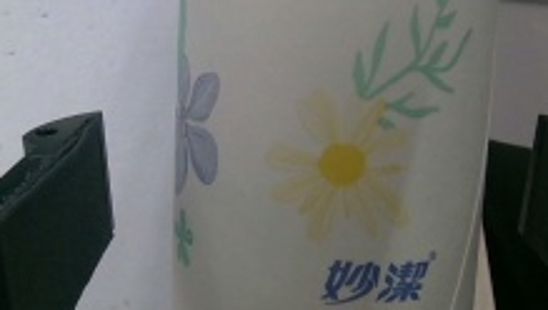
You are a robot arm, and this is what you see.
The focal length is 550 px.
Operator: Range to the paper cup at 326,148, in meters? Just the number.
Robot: 0.083
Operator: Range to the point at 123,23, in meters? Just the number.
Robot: 0.271
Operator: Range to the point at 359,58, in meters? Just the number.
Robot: 0.081
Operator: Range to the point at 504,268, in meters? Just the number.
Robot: 0.225
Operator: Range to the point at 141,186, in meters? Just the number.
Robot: 0.225
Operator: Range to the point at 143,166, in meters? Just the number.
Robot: 0.229
